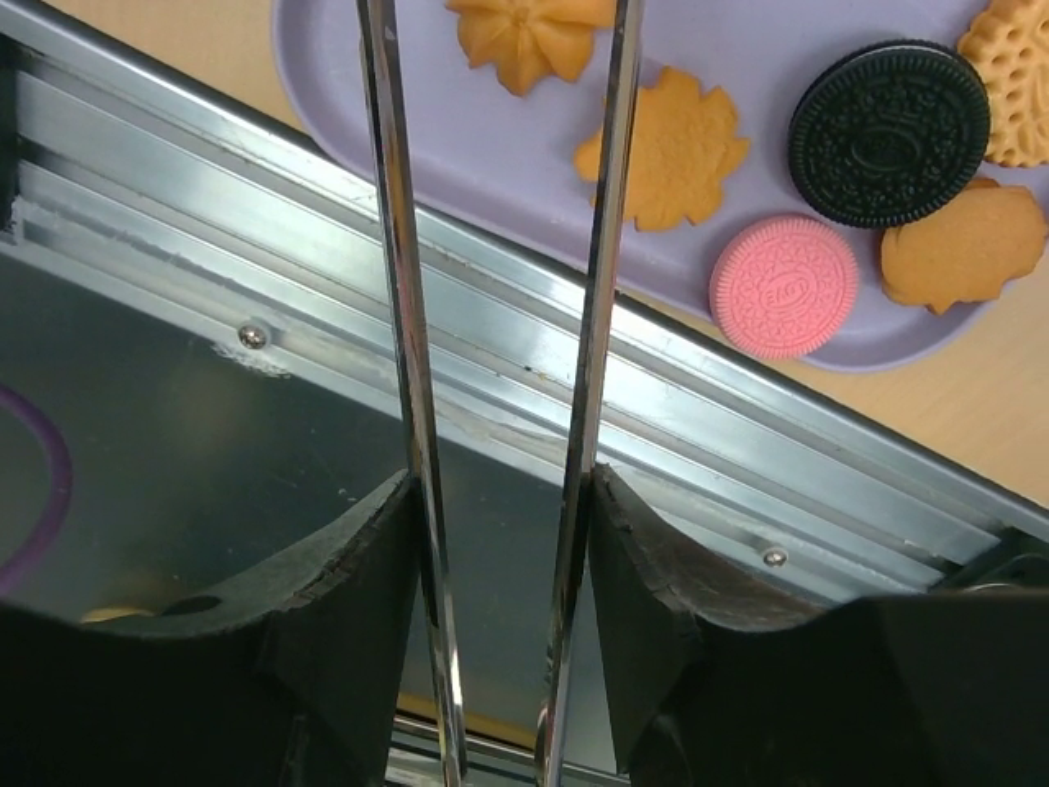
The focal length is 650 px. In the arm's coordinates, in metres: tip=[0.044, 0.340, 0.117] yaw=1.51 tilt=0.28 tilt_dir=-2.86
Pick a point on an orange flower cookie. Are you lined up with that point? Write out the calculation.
Orange flower cookie: at (685, 148)
Where the gripper would land: (537, 298)
Error right in the picture ≈ 0.042 m
Error up in the picture ≈ 0.057 m
Picture right, in the arm's axes = (cos(yaw), sin(yaw)) = (cos(1.51), sin(1.51)) = (0.061, 0.998)
Picture up, in the arm's axes = (-sin(yaw), cos(yaw)) = (-0.998, 0.061)
Move = error right × picture right + error up × picture up = 0.042 × (0.061, 0.998) + 0.057 × (-0.998, 0.061) = (-0.054, 0.045) m
Target = tip + move = (0.044, 0.340) + (-0.054, 0.045) = (-0.010, 0.385) m
Distance to move = √((-0.054)² + 0.045²) = 0.070 m
Lined up (within 0.02 m)? 0.070 ≥ 0.02, so no
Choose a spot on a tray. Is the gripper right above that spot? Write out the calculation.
Tray: at (494, 151)
Where the gripper would land: (537, 298)
Error right in the picture ≈ -0.012 m
Error up in the picture ≈ 0.051 m
Picture right, in the arm's axes = (cos(yaw), sin(yaw)) = (cos(1.51), sin(1.51)) = (0.061, 0.998)
Picture up, in the arm's axes = (-sin(yaw), cos(yaw)) = (-0.998, 0.061)
Move = error right × picture right + error up × picture up = -0.012 × (0.061, 0.998) + 0.051 × (-0.998, 0.061) = (-0.052, -0.009) m
Target = tip + move = (0.044, 0.340) + (-0.052, -0.009) = (-0.008, 0.331) m
Distance to move = √((-0.052)² + (-0.009)²) = 0.053 m
Lined up (within 0.02 m)? 0.053 ≥ 0.02, so no
